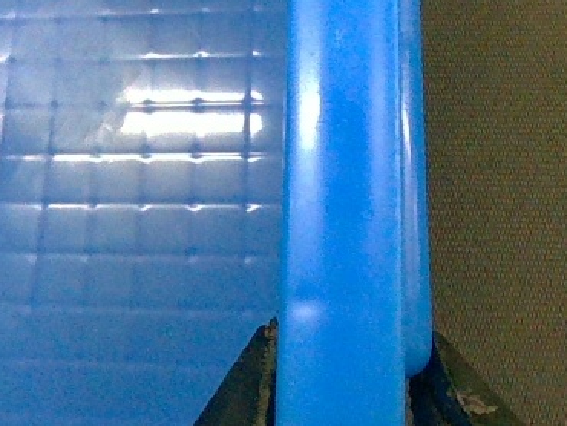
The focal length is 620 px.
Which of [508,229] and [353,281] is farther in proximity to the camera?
[508,229]

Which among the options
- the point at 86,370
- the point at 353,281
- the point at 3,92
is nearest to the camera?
the point at 353,281

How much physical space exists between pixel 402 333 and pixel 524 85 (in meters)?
0.217

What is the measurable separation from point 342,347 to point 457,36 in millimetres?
227

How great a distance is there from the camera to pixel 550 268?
242 mm

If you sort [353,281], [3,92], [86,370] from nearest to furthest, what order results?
[353,281]
[86,370]
[3,92]

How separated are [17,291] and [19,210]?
0.033 m

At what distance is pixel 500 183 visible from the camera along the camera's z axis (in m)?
0.251

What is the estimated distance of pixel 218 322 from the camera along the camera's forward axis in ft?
0.753

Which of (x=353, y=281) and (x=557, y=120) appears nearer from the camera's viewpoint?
(x=353, y=281)

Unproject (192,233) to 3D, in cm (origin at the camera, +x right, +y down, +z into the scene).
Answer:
(-3.5, 0.8, 23.7)

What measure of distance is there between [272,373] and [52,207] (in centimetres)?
18.9

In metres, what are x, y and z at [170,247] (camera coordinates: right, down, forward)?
(-0.043, 0.013, 0.237)

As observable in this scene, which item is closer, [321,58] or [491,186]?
[321,58]

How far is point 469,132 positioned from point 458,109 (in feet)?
0.037

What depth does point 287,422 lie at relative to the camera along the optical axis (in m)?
0.076

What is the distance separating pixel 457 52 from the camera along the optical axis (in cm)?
26.5

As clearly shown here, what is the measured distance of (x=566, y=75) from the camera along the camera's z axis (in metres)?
0.259

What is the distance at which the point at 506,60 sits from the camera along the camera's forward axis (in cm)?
26.3

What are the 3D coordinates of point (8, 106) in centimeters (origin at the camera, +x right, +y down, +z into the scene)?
(-11.6, -4.5, 25.6)

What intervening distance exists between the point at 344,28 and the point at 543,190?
0.197 metres

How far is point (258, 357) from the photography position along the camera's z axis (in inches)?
3.35

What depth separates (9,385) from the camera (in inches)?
9.16
